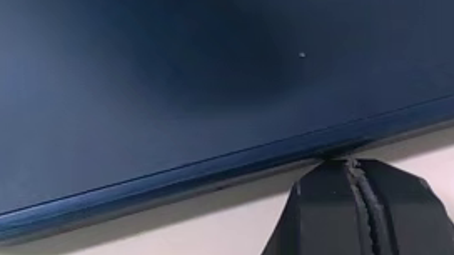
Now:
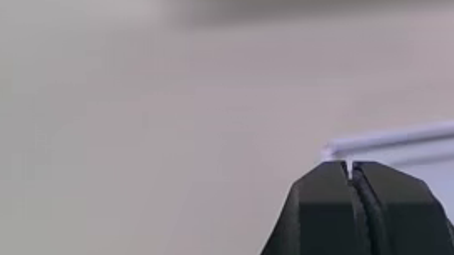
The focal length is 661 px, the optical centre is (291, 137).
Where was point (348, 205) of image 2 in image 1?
on the gripper
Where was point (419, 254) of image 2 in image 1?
on the gripper
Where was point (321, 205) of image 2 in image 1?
on the gripper
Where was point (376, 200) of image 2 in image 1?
on the gripper
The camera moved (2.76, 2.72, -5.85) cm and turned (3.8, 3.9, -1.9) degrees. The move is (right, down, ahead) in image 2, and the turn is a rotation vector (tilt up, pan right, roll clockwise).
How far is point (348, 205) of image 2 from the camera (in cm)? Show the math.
In image 1: it moves with the camera, so can't triangulate
Estimated depth ≈ 7.8 cm
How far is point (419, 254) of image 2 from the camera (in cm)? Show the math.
In image 1: it moves with the camera, so can't triangulate
Estimated depth ≈ 7.0 cm
